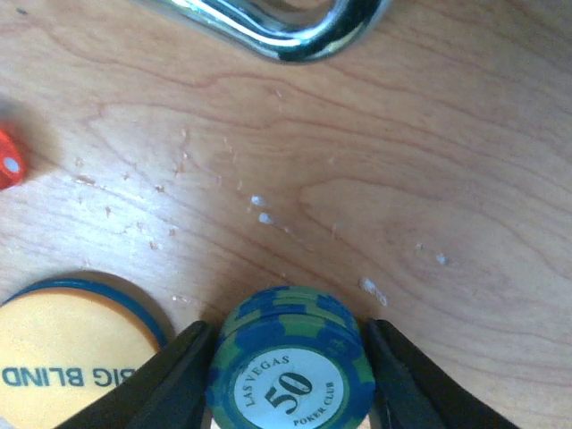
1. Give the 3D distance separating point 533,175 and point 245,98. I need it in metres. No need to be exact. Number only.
0.07
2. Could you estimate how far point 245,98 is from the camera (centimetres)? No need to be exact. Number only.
8
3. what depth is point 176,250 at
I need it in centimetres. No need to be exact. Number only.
9
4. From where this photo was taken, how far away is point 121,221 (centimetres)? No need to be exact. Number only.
9
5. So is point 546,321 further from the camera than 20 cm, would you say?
no
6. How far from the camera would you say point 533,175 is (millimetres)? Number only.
84
